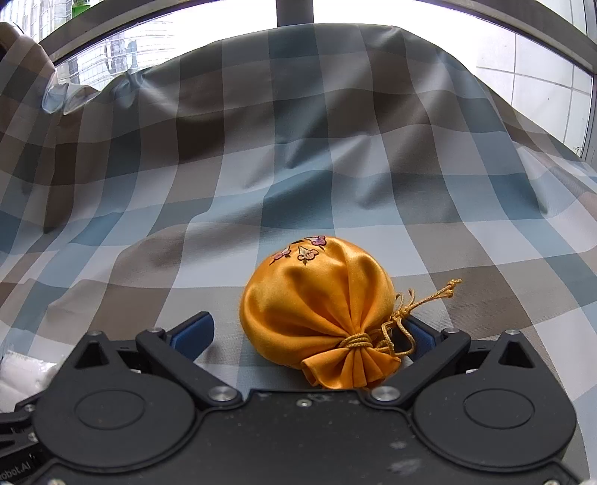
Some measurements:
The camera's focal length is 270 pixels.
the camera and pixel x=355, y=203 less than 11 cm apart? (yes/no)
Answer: No
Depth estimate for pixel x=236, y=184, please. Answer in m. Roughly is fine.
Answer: That's 0.28 m.
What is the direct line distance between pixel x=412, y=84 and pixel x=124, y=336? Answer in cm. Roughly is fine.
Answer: My estimate is 40 cm.
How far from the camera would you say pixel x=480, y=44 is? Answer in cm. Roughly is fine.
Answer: Around 235 cm.
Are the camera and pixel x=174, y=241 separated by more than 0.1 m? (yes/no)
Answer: Yes
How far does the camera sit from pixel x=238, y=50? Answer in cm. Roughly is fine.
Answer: About 29 cm.
